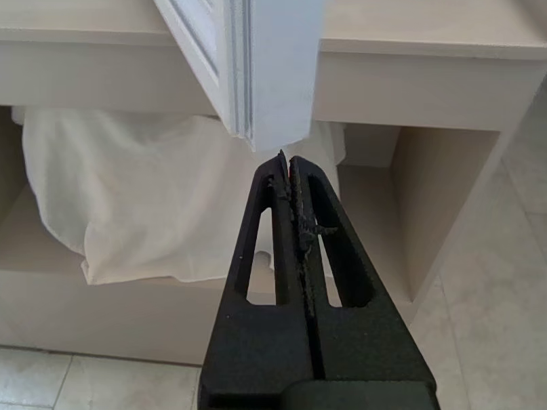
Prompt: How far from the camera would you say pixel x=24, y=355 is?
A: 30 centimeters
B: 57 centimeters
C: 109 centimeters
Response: C

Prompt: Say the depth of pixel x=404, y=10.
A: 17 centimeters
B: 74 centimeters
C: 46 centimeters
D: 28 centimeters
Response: C

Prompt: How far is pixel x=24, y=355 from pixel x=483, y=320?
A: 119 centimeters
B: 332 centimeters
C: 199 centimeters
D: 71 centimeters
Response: A

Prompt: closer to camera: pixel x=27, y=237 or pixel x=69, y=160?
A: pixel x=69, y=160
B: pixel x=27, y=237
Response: A

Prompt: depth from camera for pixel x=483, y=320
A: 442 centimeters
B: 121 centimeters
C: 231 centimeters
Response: B

